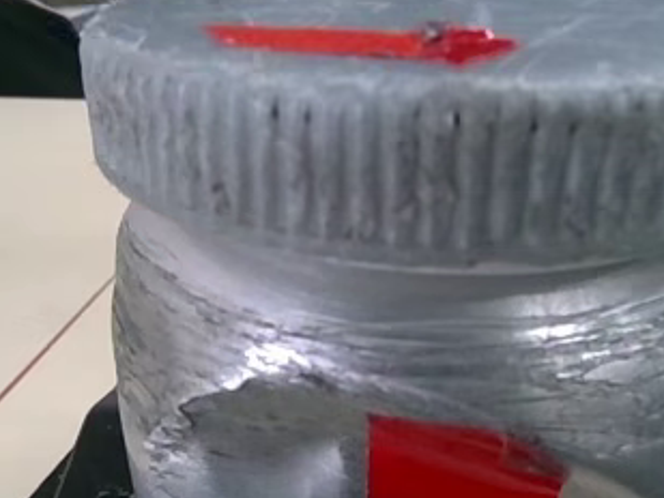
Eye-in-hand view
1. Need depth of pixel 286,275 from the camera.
About 5cm
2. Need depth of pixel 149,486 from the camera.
About 6cm
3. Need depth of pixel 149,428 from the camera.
About 6cm
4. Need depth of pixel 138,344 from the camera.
About 6cm
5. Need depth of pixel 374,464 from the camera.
About 5cm
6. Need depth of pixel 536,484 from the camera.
About 5cm
